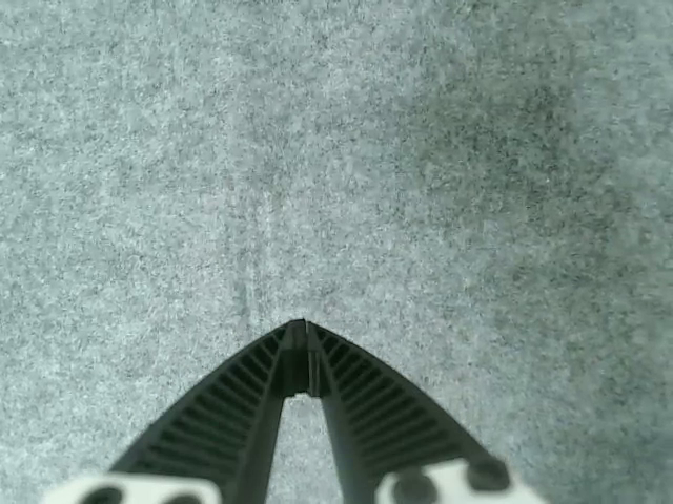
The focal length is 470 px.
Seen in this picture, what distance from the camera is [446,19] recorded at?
0.22 meters

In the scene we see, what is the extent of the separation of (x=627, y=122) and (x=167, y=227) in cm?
22.1

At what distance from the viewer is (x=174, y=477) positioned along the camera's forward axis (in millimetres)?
80

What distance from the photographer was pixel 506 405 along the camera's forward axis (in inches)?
9.17

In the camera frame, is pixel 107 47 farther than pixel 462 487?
Yes

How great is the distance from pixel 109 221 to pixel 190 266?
4.7 cm

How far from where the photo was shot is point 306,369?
0.408ft

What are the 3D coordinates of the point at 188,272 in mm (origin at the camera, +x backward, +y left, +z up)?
(-240, 73, -10)

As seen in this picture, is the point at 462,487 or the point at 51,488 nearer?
the point at 462,487

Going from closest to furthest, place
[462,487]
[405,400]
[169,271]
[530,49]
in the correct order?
[462,487], [405,400], [530,49], [169,271]

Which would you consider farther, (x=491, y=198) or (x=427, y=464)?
(x=491, y=198)

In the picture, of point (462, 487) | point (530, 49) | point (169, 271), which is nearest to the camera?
point (462, 487)

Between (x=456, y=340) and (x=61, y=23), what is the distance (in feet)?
0.81

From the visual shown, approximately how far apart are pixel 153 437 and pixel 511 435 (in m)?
0.20

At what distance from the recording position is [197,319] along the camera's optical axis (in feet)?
0.79

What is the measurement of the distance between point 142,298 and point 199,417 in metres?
0.16

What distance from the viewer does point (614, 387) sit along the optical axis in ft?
0.75

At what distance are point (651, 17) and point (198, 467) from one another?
25.0 centimetres

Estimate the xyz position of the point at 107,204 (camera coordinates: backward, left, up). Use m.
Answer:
(-0.240, 0.114, 0.025)

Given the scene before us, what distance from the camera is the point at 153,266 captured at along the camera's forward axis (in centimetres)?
24.1

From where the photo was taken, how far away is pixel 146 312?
0.24m

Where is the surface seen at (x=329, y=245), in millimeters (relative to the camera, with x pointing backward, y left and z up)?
(-232, 2, 4)

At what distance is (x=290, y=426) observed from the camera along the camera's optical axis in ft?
0.80
